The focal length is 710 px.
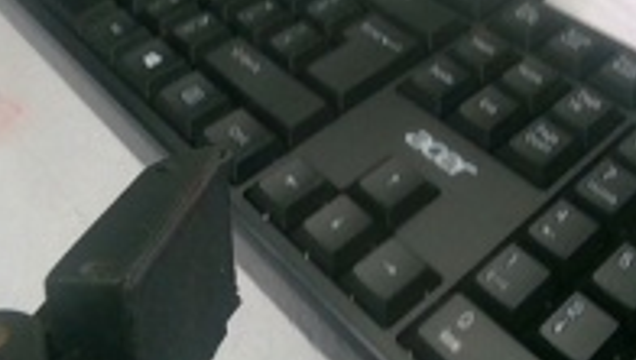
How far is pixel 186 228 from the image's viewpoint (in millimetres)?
84

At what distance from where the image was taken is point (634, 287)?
6.18 inches

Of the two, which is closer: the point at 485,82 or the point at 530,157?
the point at 530,157

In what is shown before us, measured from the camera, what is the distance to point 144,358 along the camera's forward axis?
0.242 ft

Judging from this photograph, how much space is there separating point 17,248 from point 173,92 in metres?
0.06

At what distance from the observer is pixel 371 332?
0.16m

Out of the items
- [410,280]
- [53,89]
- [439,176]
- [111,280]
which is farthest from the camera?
[53,89]

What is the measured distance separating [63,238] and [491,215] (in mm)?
121

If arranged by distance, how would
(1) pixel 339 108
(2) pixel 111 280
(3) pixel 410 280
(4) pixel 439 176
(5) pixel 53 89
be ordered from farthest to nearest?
(5) pixel 53 89 > (1) pixel 339 108 > (4) pixel 439 176 > (3) pixel 410 280 > (2) pixel 111 280

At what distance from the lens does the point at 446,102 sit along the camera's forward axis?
20.3 cm

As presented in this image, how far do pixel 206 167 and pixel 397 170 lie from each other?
100 millimetres

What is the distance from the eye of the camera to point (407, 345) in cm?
15.9

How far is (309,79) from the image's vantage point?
21.7cm

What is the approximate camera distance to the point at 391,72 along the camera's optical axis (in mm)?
216

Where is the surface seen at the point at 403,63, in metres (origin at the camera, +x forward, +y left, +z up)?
(0.217, -0.027, 0.036)

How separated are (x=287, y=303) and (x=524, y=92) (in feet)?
0.29

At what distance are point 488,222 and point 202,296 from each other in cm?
10.6

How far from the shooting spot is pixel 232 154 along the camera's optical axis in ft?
0.65

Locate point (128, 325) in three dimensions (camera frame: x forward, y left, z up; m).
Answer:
(0.071, 0.018, -0.014)

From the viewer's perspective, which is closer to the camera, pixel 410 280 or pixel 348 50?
pixel 410 280

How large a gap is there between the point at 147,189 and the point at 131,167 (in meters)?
0.14

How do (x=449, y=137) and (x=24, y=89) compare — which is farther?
(x=24, y=89)

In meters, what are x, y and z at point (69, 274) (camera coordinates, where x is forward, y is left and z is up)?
(0.073, 0.024, -0.009)
